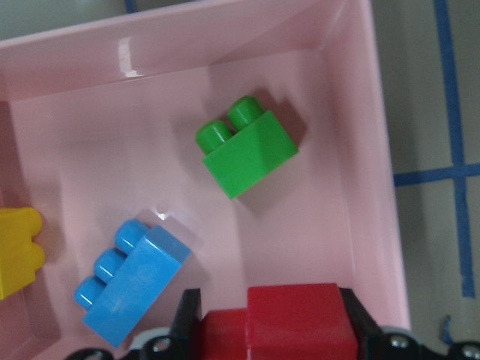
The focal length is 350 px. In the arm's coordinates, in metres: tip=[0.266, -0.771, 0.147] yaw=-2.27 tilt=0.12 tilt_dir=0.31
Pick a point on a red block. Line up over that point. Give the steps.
Red block: at (292, 319)
Going straight down, the gripper lands at: (267, 305)
Error right in the image ≈ 0.010 m
Error up in the image ≈ 0.008 m (measured in the arm's xy plane; from this camera angle, the point appears below the landing spot)
Image right, in the arm's axes = (cos(yaw), sin(yaw)) = (cos(-2.27), sin(-2.27)) = (-0.644, -0.765)
Image up, in the arm's axes = (-sin(yaw), cos(yaw)) = (0.765, -0.644)
Move = error right · image right + error up · image up = 0.010 · (-0.644, -0.765) + 0.008 · (0.765, -0.644) = (0.000, -0.013) m
Goal = tip + move = (0.266, -0.771) + (0.000, -0.013) = (0.266, -0.784) m
Length of the move = √(0.000² + (-0.013)²) = 0.013 m
Lined up before moving (within 0.02 m)? 0.013 < 0.02, so yes
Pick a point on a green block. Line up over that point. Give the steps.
Green block: at (248, 154)
Going straight down, the gripper lands at: (267, 305)
Error right in the image ≈ -0.016 m
Error up in the image ≈ 0.073 m
Image right, in the arm's axes = (cos(yaw), sin(yaw)) = (cos(-2.27), sin(-2.27)) = (-0.644, -0.765)
Image up, in the arm's axes = (-sin(yaw), cos(yaw)) = (0.765, -0.644)
Move = error right · image right + error up · image up = -0.016 · (-0.644, -0.765) + 0.073 · (0.765, -0.644) = (0.066, -0.035) m
Goal = tip + move = (0.266, -0.771) + (0.066, -0.035) = (0.332, -0.806) m
Length of the move = √(0.066² + (-0.035)²) = 0.075 m
Lined up before moving (within 0.02 m)? 0.075 ≥ 0.02, so no
